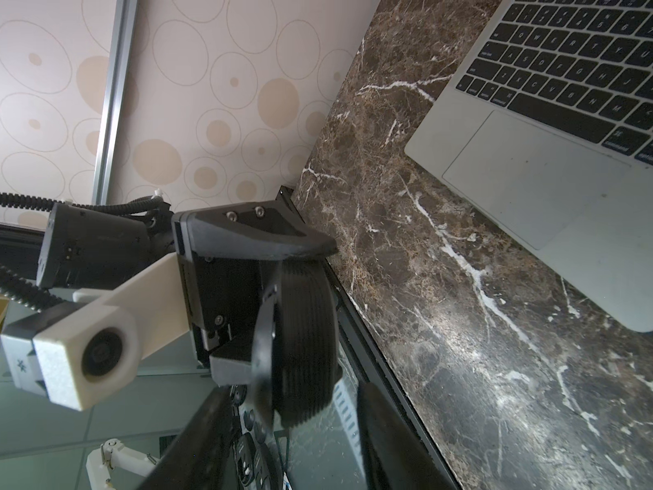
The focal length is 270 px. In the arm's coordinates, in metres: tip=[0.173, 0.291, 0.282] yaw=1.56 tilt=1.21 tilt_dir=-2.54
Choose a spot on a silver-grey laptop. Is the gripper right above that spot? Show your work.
Silver-grey laptop: pixel (551, 133)
Going straight down, the gripper lands at: (563, 386)
Error right in the picture ≈ 0.057 m (measured parallel to the ground, though from here the point appears left of the landing spot)
Error up in the picture ≈ 0.205 m
Picture right, in the arm's axes = (cos(yaw), sin(yaw)) = (cos(1.56), sin(1.56)) = (0.011, 1.000)
Picture up, in the arm's axes = (-sin(yaw), cos(yaw)) = (-1.000, 0.011)
Move = error right × picture right + error up × picture up = 0.057 × (0.011, 1.000) + 0.205 × (-1.000, 0.011) = (-0.204, 0.059) m
Target = tip + move = (0.173, 0.291) + (-0.204, 0.059) = (-0.031, 0.350) m
Distance to move = √((-0.204)² + 0.059²) = 0.212 m
Lined up (within 0.02 m)? 0.212 ≥ 0.02, so no
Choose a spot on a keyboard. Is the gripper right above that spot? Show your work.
Keyboard: pixel (581, 65)
Going straight down, the gripper lands at: (563, 386)
Error right in the picture ≈ 0.092 m
Error up in the picture ≈ 0.251 m
Picture right, in the arm's axes = (cos(yaw), sin(yaw)) = (cos(1.56), sin(1.56)) = (0.011, 1.000)
Picture up, in the arm's axes = (-sin(yaw), cos(yaw)) = (-1.000, 0.011)
Move = error right × picture right + error up × picture up = 0.092 × (0.011, 1.000) + 0.251 × (-1.000, 0.011) = (-0.250, 0.095) m
Target = tip + move = (0.173, 0.291) + (-0.250, 0.095) = (-0.077, 0.386) m
Distance to move = √((-0.250)² + 0.095²) = 0.267 m
Lined up (within 0.02 m)? 0.267 ≥ 0.02, so no
